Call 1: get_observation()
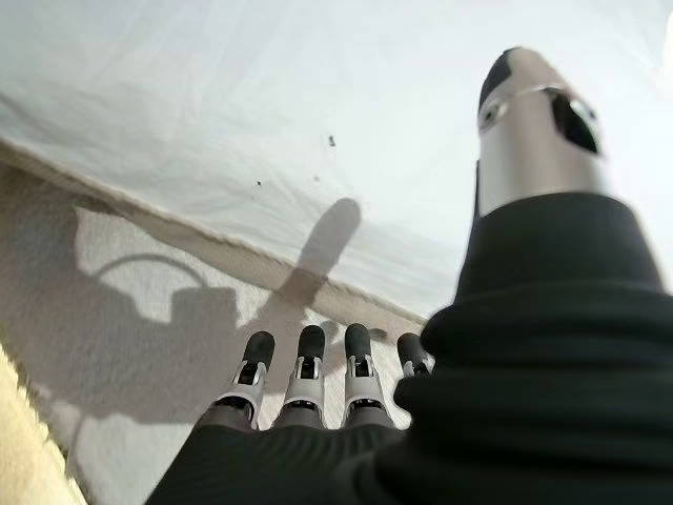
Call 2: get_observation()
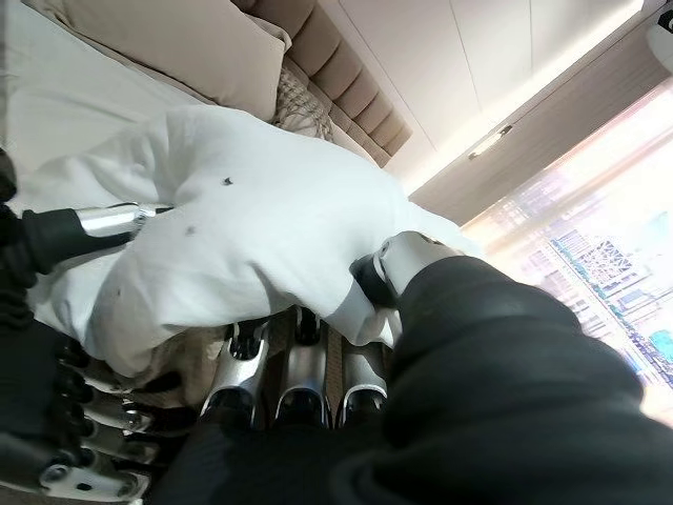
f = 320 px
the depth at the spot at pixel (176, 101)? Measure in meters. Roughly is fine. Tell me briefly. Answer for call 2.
The spot at pixel (176, 101) sits about 0.73 metres away.
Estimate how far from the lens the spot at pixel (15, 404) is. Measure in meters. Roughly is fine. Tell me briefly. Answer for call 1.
About 0.17 metres from the camera.
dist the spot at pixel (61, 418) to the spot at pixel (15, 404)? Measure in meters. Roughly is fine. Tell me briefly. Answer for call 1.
Looks like 0.03 metres.
